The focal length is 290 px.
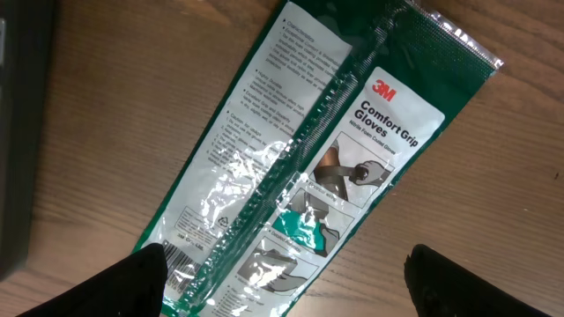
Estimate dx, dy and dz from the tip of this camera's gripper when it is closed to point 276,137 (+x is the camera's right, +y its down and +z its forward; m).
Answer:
(-0.004, -0.048, 0.096)

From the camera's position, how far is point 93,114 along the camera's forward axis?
20.8 centimetres

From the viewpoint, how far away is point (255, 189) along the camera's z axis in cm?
20.3

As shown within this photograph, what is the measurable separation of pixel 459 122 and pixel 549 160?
0.073 metres

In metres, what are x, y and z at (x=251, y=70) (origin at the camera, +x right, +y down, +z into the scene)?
(-0.021, -0.058, 0.185)

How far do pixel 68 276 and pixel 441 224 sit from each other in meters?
0.320

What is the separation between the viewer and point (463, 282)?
66 mm

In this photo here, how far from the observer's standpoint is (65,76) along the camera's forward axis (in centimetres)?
20.0

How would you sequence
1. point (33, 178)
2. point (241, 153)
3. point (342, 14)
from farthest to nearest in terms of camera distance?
point (33, 178)
point (241, 153)
point (342, 14)

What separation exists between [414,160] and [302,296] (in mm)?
147

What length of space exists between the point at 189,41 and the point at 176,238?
0.144m

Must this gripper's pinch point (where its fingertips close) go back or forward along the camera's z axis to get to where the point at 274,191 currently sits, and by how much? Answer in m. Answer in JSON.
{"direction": "forward", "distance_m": 0.106}

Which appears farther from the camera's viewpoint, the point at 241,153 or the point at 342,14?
the point at 241,153

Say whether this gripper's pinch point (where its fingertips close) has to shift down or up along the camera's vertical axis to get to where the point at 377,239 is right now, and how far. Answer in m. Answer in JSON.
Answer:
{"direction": "down", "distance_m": 0.030}

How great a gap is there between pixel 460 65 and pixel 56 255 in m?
0.347

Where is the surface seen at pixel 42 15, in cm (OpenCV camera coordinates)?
(-15.2, -9.0, 17.8)

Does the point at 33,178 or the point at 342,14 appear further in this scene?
the point at 33,178

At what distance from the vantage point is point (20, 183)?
206mm

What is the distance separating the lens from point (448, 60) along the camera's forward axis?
179mm

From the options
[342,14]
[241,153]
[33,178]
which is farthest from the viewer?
[33,178]

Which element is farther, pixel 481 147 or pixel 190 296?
pixel 190 296

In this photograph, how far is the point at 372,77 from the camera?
0.590ft

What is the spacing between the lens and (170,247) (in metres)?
0.223

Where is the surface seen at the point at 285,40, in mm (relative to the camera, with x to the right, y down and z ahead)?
(1, -75, 179)

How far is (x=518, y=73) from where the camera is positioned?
7.38 inches

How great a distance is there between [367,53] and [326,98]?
3.7cm

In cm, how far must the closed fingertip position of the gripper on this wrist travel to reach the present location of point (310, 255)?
12.7
